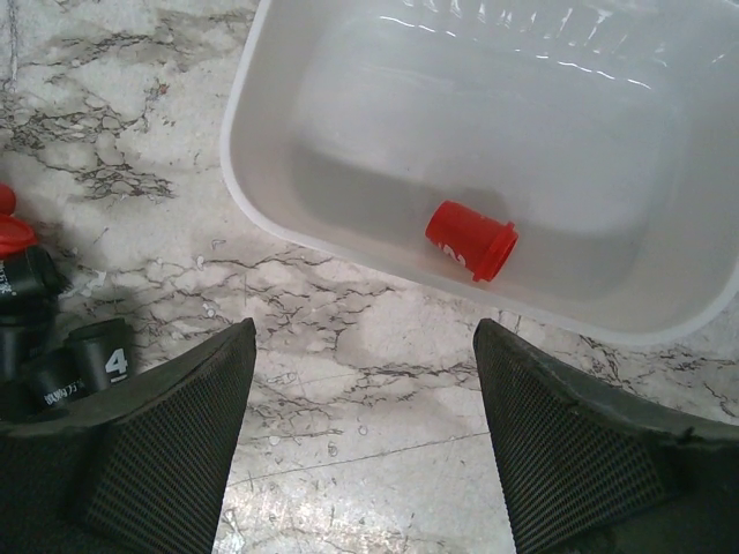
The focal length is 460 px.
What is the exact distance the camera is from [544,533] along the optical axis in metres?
0.091

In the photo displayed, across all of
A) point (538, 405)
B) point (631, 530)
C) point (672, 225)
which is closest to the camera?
point (631, 530)

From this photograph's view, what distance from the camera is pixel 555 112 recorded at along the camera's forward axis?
0.261m

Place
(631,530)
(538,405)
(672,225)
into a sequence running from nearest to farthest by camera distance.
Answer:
(631,530), (538,405), (672,225)

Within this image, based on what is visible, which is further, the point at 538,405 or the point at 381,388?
the point at 381,388

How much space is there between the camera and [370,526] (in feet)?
0.880

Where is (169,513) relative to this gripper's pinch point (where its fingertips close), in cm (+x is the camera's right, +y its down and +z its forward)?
(-3.3, 2.7, -6.3)

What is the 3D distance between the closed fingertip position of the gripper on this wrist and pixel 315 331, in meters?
0.130

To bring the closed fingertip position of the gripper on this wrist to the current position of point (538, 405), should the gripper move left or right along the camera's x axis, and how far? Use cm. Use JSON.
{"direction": "right", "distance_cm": 4.0}

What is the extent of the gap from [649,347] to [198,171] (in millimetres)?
291

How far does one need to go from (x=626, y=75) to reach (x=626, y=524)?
263 mm

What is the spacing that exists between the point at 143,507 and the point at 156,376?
2.8 cm

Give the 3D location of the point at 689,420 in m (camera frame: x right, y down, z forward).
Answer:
(0.051, 0.022, 0.071)

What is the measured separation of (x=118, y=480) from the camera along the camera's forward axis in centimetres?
6.9

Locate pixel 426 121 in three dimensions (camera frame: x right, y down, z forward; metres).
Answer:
(0.033, -0.094, 0.270)

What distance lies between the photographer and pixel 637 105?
10.04 inches

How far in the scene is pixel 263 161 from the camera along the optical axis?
25.1 centimetres

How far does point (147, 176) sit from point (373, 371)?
0.189 meters

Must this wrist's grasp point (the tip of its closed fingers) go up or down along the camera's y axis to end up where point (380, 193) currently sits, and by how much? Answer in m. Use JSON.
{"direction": "up", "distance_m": 0.070}

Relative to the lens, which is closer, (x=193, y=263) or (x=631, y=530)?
(x=631, y=530)

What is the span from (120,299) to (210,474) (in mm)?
219

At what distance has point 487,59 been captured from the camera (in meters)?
0.265

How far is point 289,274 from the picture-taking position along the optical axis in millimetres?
278

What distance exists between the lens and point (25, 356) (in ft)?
0.889

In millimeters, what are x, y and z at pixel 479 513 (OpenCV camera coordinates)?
(63, 136, 263)

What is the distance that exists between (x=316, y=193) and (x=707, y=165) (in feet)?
0.687

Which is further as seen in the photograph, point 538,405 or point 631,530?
point 538,405
